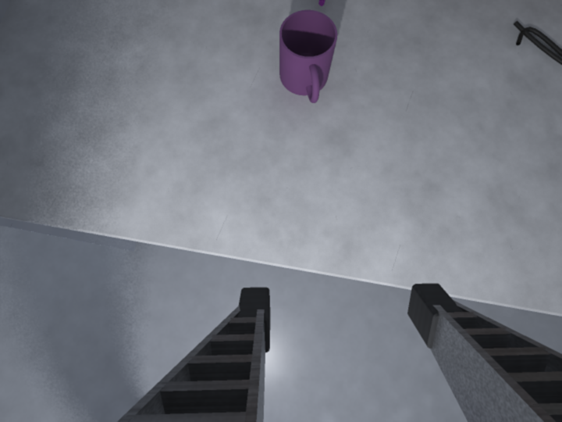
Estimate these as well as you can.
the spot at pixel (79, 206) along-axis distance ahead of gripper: 32 centimeters
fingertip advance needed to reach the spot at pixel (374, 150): 36 centimeters
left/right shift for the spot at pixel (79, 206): 30 centimeters to the left
